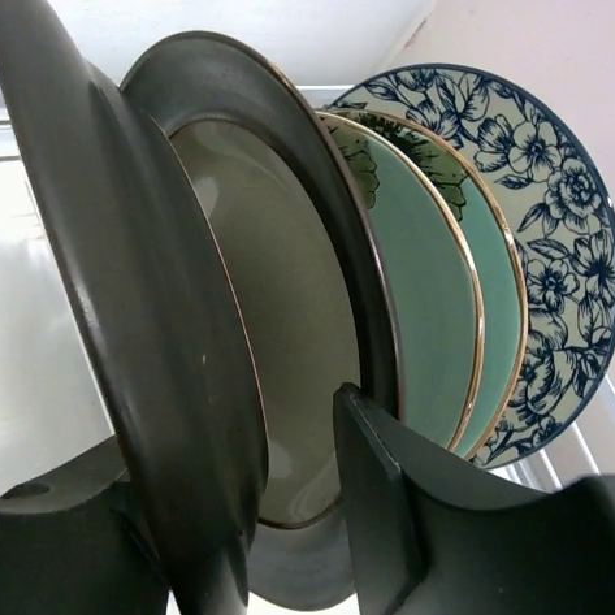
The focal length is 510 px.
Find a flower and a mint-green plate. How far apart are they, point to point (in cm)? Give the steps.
Flower: at (572, 198), depth ~ 21.4 cm
Mint-green plate: at (431, 272), depth ~ 19.9 cm
Difference in the image plane ~ 7.3 cm
Depth difference = 21.4 - 19.9 = 1.5 cm
Total distance = sqrt(difference in the image plane**2 + depth difference**2) = sqrt(7.3**2 + 1.5**2) = 7.5 cm
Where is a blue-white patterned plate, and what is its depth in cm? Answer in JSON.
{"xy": [532, 161], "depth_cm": 22.6}
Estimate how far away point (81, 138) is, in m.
0.072
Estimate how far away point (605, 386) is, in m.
0.419
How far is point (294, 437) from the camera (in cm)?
17.0
